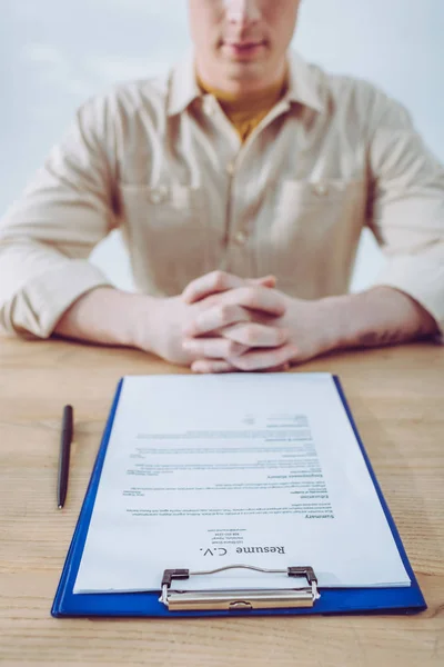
viewer distance to the clipboard seen at (228, 599) (inches): 19.2
Distance (the white paper seen at (234, 487), the metal clip seen at (238, 594)) (inches): 4.0
the white paper depth estimate (inches): 22.9
spatial distance the clipboard seen at (228, 599) to the black pen seen at (64, 455) (inches): 7.6
